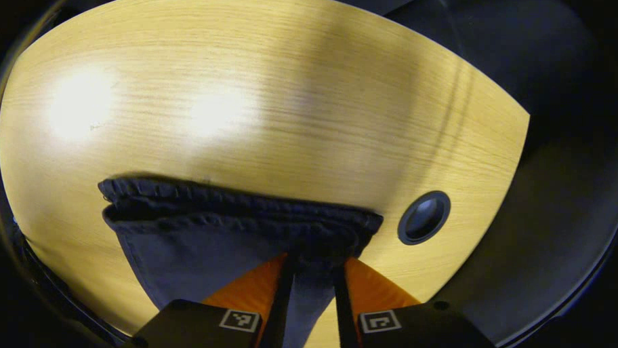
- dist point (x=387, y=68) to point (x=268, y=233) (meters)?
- Approx. 0.135 m.
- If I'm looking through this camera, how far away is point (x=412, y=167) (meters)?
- Approx. 0.138 m.
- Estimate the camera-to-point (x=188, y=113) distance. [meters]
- Approx. 0.102 m.
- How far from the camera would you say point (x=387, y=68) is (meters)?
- Approx. 0.108 m.
